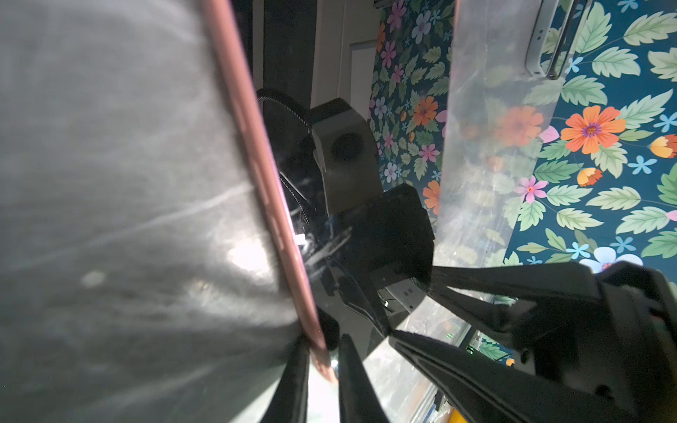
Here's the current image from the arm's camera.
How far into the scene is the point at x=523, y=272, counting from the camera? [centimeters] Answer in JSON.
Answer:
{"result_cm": 12.2}
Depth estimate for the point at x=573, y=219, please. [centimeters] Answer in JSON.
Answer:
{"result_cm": 53.9}
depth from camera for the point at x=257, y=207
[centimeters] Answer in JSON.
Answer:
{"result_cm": 6.5}
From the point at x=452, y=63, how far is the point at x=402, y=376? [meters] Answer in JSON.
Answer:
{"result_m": 0.240}
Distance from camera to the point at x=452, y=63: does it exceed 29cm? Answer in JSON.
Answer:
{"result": false}
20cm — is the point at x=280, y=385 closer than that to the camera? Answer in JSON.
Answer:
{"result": true}
